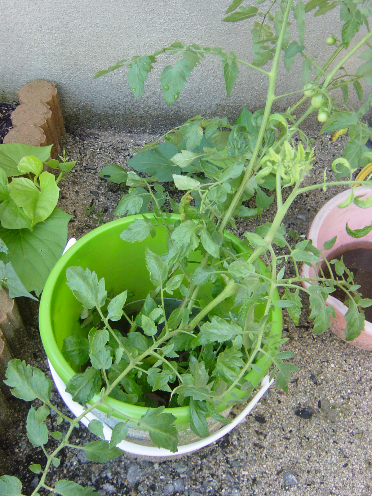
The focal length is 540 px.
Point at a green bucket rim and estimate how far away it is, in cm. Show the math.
Location: (64, 364)
Endpoints: (41, 301), (269, 364)
Apparent size = √((269 - 41)² + (364 - 301)²) = 237 px
Physical size ≈ 28.2 cm
Depth = focal length · physical size / apparent size = 540 · 28.2 / 237 = 64.3 cm
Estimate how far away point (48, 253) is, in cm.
86.9
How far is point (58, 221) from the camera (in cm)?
88.7
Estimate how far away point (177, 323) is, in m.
0.630
